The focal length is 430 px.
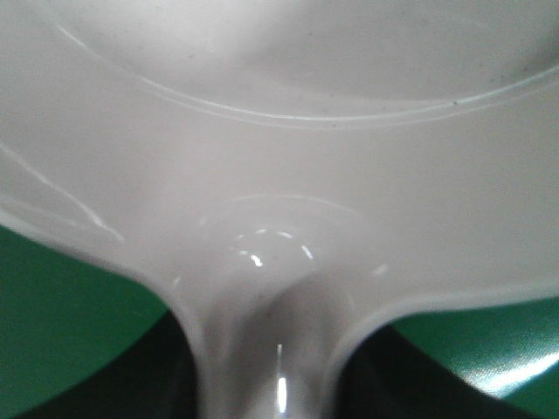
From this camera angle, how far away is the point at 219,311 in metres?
0.094

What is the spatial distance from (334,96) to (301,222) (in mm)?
40

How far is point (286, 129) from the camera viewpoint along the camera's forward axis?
0.116m

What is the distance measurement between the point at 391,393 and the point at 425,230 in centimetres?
4.7

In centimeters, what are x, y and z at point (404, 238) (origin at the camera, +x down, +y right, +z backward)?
(1.1, 3.3, -10.3)

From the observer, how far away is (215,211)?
0.356ft

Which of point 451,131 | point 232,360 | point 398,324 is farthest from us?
point 398,324

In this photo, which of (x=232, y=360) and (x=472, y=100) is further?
(x=472, y=100)

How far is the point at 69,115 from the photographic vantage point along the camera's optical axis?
0.351ft

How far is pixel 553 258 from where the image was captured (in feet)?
0.359

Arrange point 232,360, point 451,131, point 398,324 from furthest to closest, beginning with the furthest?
point 398,324 > point 451,131 > point 232,360

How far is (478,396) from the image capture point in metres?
0.063

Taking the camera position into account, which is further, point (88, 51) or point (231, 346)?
point (88, 51)

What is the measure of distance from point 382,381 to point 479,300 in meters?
0.074

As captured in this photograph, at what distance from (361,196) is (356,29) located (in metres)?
0.044

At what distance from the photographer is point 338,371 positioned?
8.3 centimetres

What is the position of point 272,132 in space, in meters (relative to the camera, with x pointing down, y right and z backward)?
(-0.016, 0.001, -0.116)

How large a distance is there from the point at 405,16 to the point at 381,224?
5.3cm

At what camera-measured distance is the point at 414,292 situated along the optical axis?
0.111 m

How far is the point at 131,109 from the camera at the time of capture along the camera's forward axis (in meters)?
0.114

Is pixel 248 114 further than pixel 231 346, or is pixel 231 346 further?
pixel 248 114

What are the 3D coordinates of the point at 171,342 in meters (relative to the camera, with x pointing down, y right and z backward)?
(0.029, -0.018, -0.081)

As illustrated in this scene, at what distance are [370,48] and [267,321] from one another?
2.89 inches
